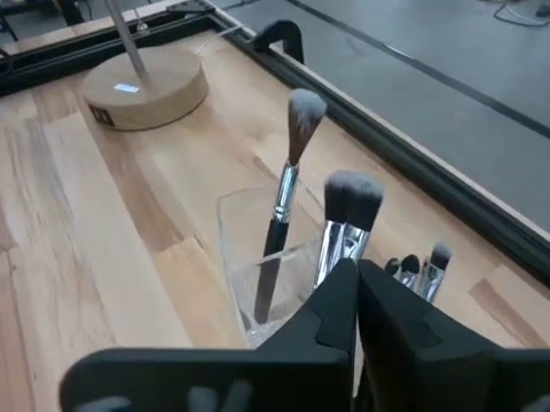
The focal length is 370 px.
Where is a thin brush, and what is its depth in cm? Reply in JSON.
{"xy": [337, 183], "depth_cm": 19.2}
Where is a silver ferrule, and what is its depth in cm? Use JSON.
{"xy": [289, 177], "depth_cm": 23.1}
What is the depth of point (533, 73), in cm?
205.2
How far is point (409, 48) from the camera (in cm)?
231.6
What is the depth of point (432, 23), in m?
2.529
